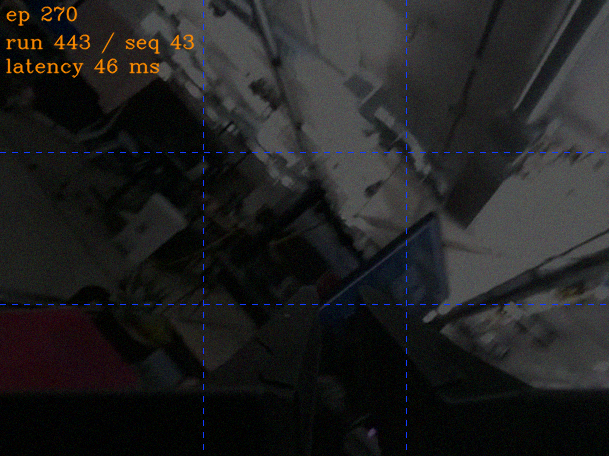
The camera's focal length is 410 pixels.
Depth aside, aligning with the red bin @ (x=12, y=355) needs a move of 26 cm to the left and 17 cm down.
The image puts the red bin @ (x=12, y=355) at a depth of 36 cm.
